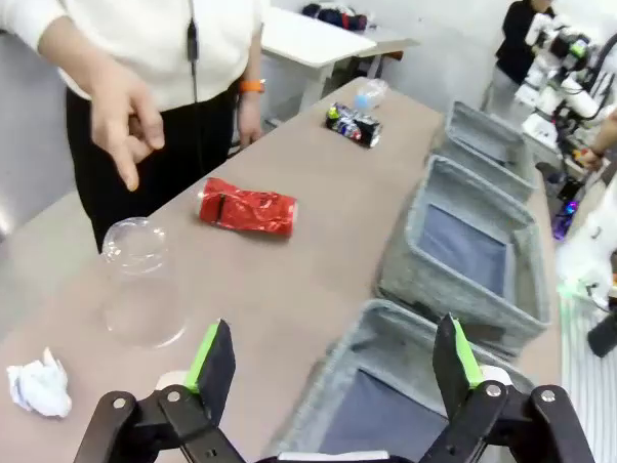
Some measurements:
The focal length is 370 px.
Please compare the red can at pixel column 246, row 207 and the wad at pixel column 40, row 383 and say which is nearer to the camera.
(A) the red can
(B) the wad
B
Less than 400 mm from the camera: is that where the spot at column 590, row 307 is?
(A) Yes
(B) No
B
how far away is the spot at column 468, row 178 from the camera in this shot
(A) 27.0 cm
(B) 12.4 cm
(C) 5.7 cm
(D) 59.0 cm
D
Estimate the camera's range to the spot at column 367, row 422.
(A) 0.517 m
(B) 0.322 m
B
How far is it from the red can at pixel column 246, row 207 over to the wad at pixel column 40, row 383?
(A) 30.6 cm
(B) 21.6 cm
A
